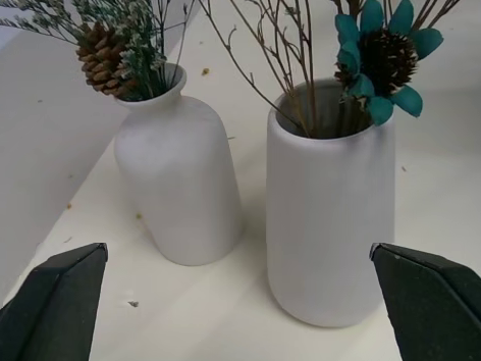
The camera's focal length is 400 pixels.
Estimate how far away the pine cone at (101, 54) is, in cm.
19.5
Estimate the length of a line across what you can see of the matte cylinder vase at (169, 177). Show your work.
Real size ≈ 6.9 cm
Opposite edges: (132, 197), (228, 147)
Size in pixels = √((228 - 132)² + (197 - 147)²) = 108 px
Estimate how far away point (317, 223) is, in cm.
19.2
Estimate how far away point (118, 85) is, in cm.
21.0
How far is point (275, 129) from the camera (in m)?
0.179
